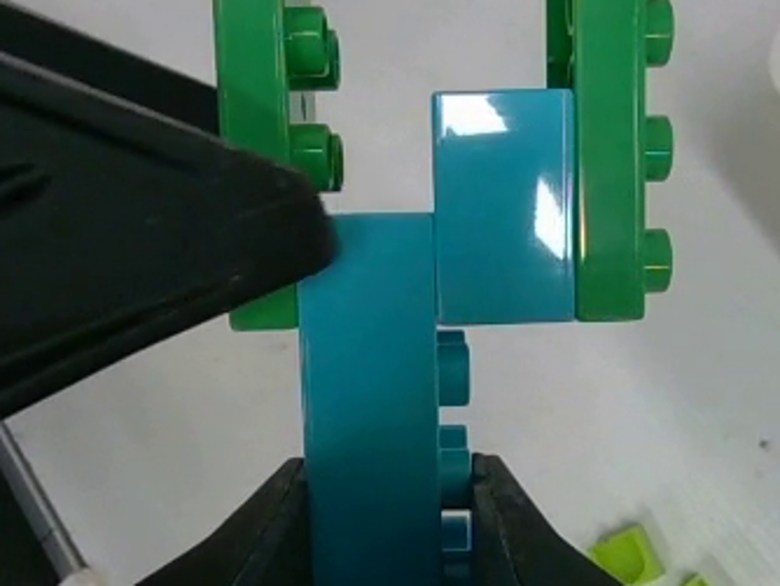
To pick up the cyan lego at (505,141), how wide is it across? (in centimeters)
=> roughly 1.8cm
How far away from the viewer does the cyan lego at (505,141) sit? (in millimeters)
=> I'd say 122mm.
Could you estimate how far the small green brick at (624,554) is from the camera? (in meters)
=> The small green brick at (624,554) sits about 0.265m away.
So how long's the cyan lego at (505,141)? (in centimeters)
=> close to 3.1cm
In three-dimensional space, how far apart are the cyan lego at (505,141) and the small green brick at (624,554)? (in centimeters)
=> About 17.3cm apart.
